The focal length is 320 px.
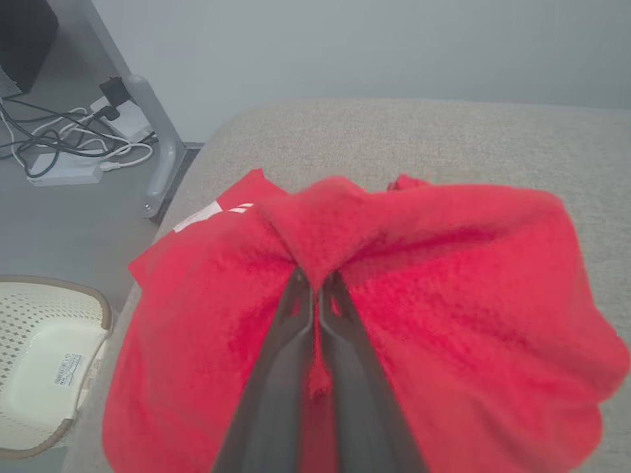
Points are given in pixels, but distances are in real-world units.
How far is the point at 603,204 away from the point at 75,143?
43.28 inches

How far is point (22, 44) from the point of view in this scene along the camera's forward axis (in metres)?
1.11

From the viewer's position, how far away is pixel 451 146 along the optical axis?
0.27m

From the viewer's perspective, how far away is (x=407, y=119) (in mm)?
303

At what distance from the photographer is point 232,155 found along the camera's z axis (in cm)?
30.8

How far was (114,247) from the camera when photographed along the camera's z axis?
0.70 m

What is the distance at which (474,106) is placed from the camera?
31.2cm

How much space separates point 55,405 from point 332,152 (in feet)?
2.10

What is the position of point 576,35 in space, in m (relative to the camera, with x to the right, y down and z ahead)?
(0.373, -0.289, 0.446)

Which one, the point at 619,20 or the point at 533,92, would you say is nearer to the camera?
the point at 619,20

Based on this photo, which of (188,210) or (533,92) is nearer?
(188,210)

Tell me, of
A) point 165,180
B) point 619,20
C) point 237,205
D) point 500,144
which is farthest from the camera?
point 165,180

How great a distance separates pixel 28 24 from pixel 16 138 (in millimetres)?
568

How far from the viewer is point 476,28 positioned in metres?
0.46

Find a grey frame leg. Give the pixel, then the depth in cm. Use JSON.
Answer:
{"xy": [164, 153], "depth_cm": 71.5}

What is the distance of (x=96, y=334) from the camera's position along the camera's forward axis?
0.59m

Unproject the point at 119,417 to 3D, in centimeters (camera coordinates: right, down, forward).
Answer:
(-9.8, 9.0, 15.5)

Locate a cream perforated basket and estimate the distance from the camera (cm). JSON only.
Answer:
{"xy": [0, 367], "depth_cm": 54.2}

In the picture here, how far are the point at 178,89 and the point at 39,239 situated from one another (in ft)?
1.60
